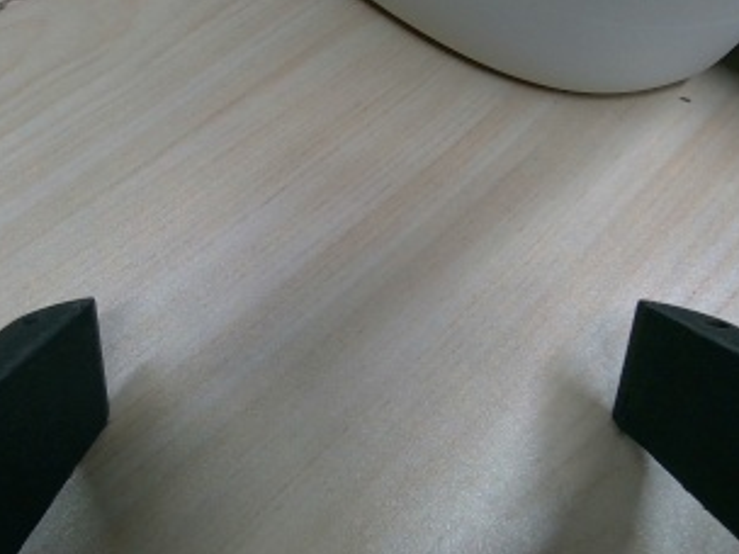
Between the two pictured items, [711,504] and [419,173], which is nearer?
[711,504]

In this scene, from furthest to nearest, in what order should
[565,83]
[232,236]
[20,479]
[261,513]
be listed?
[565,83] → [232,236] → [261,513] → [20,479]

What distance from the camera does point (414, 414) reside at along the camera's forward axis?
10.2 centimetres

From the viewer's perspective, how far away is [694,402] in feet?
0.26

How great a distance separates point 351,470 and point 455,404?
2.4 centimetres

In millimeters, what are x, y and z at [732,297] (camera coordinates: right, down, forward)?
(77, 4, 120)

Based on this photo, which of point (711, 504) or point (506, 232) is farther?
point (506, 232)

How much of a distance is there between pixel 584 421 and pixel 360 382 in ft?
0.14

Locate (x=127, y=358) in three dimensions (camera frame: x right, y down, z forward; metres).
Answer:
(-0.048, 0.016, 0.101)

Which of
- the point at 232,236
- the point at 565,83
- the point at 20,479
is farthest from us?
the point at 565,83

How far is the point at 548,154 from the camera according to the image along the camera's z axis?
0.438ft

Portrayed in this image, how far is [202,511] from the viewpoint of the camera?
9.0cm

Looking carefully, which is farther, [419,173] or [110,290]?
[419,173]

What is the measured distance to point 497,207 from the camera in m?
0.12

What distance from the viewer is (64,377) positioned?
6.8 centimetres

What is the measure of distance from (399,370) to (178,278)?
5.0cm

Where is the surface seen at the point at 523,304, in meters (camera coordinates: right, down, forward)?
(0.032, 0.006, 0.114)

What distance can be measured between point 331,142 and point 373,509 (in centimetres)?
8.3

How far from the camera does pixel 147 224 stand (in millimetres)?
115

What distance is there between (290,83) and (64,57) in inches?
2.46

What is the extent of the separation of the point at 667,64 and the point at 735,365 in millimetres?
89

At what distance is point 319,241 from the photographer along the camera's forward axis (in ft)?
0.38

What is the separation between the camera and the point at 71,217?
0.11m
